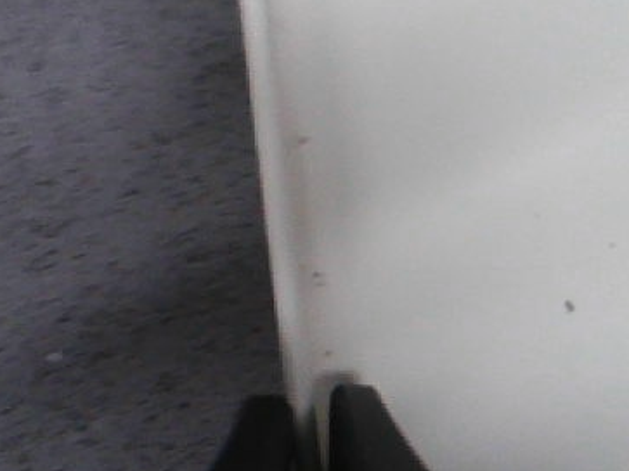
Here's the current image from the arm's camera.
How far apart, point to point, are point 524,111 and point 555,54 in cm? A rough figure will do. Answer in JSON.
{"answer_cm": 1}

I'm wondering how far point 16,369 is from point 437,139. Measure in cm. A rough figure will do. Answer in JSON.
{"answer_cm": 17}

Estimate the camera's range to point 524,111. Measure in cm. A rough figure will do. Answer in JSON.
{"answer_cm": 15}

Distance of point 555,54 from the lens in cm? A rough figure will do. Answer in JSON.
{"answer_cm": 15}

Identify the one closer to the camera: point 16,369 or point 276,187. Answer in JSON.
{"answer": "point 276,187"}

